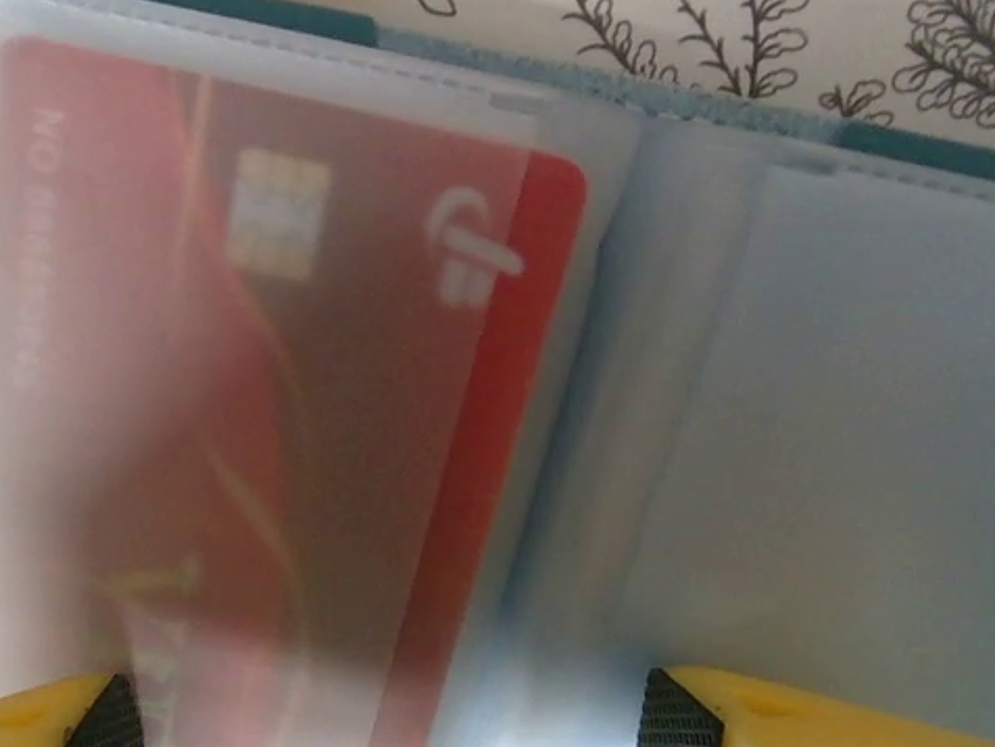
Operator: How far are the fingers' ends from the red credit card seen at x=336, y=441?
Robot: Estimated at 1.3 in.
